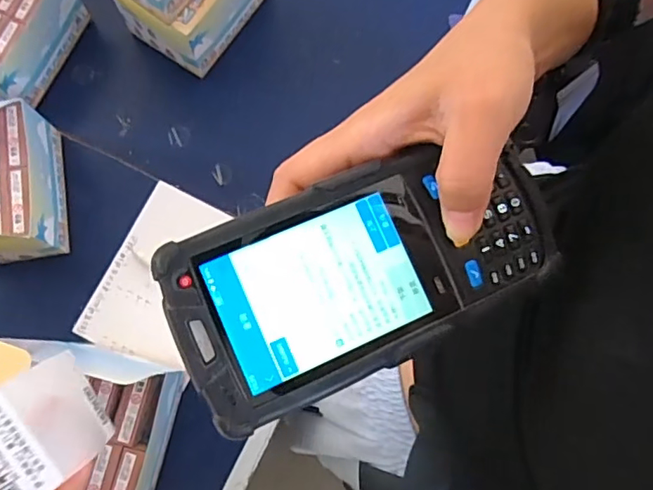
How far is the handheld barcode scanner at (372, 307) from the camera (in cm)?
20.4
